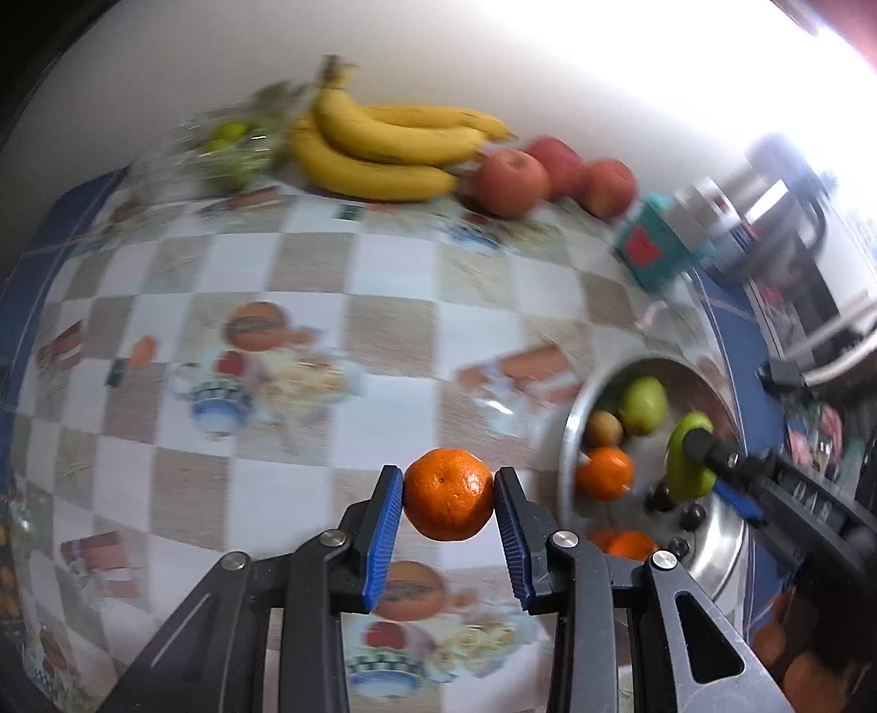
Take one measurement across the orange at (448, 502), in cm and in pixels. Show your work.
Actual size ≈ 3.5 cm
Opposite edges: (448, 448), (448, 541)
Size in the image = 541 − 448 = 93 px
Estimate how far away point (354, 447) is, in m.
0.197
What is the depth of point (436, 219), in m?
0.274
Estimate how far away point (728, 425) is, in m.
0.248
